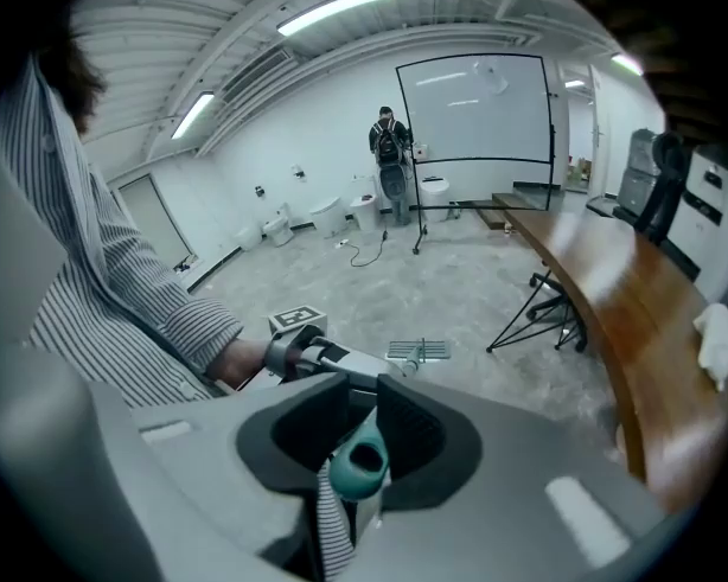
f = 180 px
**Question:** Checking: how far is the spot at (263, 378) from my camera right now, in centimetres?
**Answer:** Its depth is about 15.8 centimetres.

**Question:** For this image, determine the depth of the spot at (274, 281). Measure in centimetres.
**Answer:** Estimated at 208.1 centimetres.

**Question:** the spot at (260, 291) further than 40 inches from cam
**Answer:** Yes.

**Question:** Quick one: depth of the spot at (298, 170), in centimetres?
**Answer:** 280.7 centimetres from the camera.

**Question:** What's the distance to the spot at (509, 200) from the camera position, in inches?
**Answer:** Its depth is about 74.1 inches.

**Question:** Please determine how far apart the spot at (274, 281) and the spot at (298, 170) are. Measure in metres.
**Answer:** The distance is about 2.252 metres.

